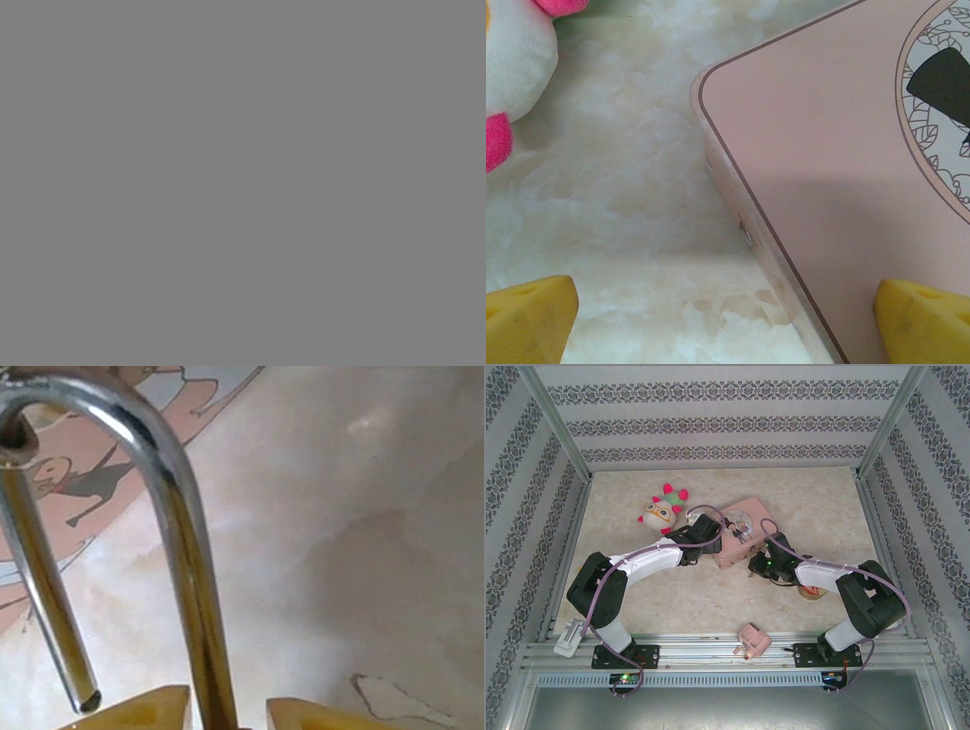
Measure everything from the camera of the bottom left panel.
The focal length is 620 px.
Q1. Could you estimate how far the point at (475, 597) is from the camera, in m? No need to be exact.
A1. 0.09 meters

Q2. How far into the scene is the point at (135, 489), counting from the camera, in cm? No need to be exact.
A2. 12 centimeters

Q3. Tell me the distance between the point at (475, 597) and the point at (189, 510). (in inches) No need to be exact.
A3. 2 inches

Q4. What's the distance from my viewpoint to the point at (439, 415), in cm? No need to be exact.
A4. 9 centimeters

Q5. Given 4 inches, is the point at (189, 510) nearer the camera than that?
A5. yes

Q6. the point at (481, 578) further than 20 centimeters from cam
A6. no

